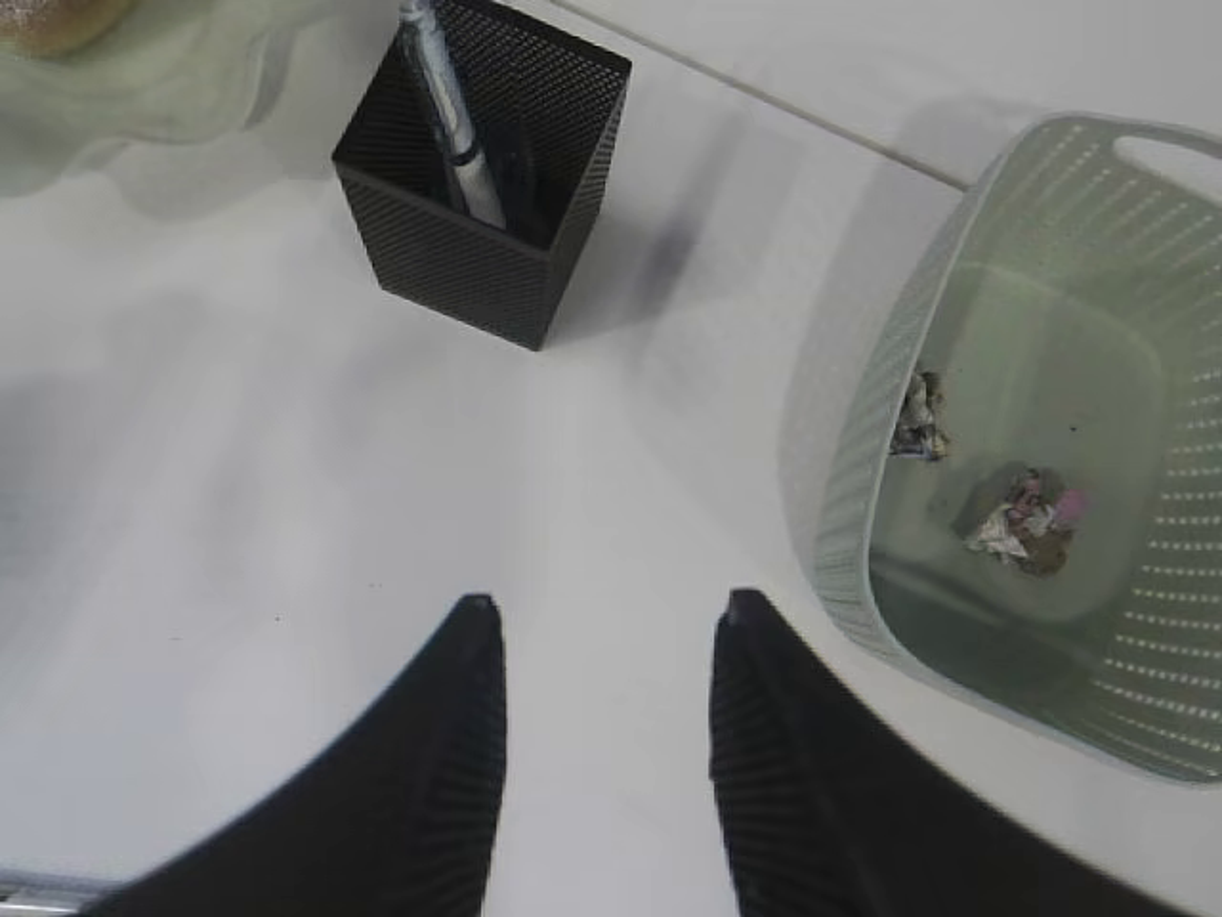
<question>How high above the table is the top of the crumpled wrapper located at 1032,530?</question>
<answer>2.5 cm</answer>
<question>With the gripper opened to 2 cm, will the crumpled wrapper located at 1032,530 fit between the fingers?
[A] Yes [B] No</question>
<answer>[B]</answer>
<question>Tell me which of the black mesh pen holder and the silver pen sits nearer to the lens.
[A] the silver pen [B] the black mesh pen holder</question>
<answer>[A]</answer>
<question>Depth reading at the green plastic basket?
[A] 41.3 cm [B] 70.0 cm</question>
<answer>[A]</answer>
